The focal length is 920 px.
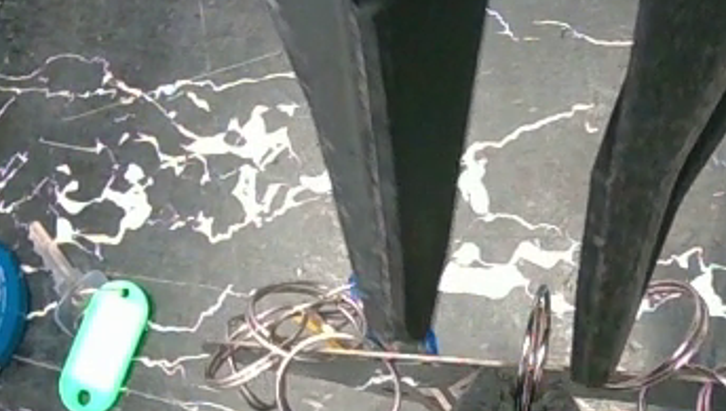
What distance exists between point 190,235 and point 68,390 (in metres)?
0.069

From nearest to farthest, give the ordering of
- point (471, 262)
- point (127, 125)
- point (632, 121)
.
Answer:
point (632, 121) → point (471, 262) → point (127, 125)

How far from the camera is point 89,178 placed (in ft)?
1.199

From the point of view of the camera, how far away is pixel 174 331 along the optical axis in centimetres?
33.3

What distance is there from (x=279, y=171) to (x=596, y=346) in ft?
0.760

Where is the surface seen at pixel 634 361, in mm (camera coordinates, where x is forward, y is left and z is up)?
(269, -83, -48)

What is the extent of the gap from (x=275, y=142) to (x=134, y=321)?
8.0 cm

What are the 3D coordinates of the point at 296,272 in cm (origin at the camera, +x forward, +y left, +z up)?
(32.1, 2.1, -2.3)

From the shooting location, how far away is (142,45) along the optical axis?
0.374m

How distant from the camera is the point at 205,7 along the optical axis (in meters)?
0.368

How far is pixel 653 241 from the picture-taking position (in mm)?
102

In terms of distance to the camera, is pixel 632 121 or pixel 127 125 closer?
pixel 632 121

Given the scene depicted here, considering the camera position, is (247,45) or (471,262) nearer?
(471,262)

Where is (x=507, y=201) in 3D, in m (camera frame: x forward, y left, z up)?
(0.299, -0.048, 0.001)

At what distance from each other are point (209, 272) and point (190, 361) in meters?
0.031

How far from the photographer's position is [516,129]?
0.306 metres

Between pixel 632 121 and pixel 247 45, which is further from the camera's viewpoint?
pixel 247 45

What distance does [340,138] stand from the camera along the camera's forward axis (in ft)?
0.356

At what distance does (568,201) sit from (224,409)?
13.5 cm

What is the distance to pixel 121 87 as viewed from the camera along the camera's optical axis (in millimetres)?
372

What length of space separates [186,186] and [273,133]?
3.7cm

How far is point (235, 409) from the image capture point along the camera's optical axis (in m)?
0.316

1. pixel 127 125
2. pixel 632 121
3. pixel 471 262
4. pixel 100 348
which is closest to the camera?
pixel 632 121
